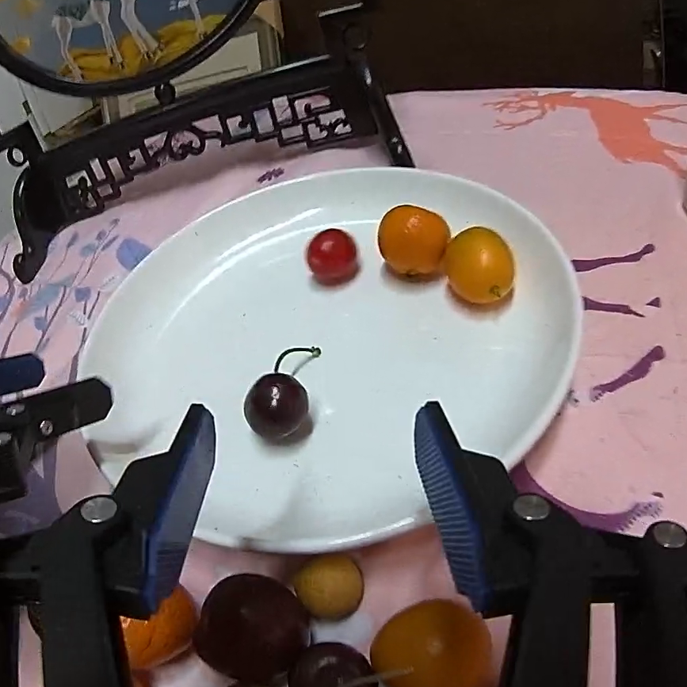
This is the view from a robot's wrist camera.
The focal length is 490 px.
The red tomato at (x=331, y=251) has a width of 1.1 inches.
The distance from the camera to the white plate at (x=226, y=294) is 11.9 inches.
The segment joining the white plate at (x=226, y=294) and the red tomato at (x=331, y=251) has a length of 3.0 inches.
